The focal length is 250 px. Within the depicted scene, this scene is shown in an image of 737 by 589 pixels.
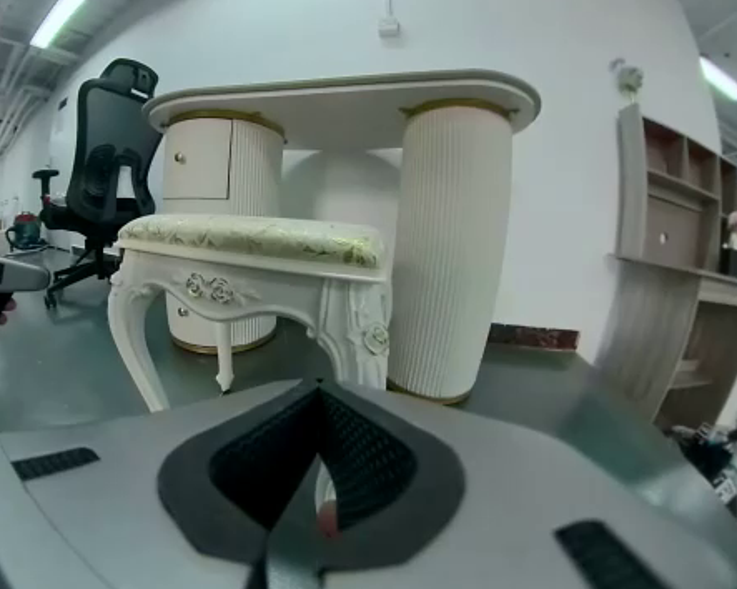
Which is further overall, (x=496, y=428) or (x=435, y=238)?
(x=435, y=238)

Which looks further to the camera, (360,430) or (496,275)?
(496,275)

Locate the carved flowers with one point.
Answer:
(376,335)

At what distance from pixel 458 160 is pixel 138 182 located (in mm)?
1374

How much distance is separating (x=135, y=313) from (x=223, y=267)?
18.9cm

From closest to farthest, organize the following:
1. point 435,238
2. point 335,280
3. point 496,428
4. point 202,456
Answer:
1. point 202,456
2. point 496,428
3. point 335,280
4. point 435,238

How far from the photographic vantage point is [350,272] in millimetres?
216

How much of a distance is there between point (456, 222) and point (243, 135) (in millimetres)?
586

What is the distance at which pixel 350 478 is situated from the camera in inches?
3.56

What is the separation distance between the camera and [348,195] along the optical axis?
0.988 m

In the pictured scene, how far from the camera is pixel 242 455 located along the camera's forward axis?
6.6cm

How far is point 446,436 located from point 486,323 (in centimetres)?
62.3

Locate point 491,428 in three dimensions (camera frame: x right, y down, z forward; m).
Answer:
(0.042, 0.045, 0.080)

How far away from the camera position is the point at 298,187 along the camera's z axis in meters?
0.999

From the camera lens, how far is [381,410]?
0.092 m

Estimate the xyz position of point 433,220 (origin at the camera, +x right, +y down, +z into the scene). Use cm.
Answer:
(14.9, -16.3, 55.4)

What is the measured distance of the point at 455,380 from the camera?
651 mm

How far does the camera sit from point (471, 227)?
1.767 feet
